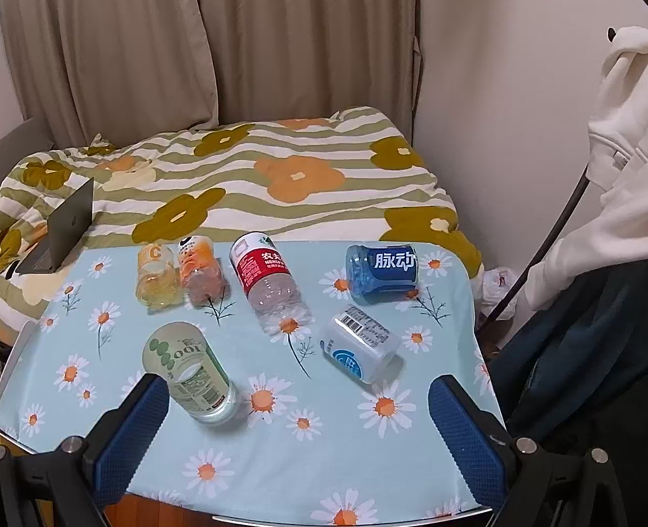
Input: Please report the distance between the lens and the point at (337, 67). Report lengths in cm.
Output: I'd say 135.8 cm.
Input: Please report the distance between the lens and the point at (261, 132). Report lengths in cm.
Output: I'd say 118.5 cm.
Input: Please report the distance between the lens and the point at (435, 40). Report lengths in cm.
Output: I'd say 100.7 cm.
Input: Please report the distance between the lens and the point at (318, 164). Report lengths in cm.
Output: I'd say 104.2 cm.
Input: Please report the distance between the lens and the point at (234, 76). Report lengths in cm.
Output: I'd say 128.5 cm.
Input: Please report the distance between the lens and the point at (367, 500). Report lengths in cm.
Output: I'd say 23.3 cm.
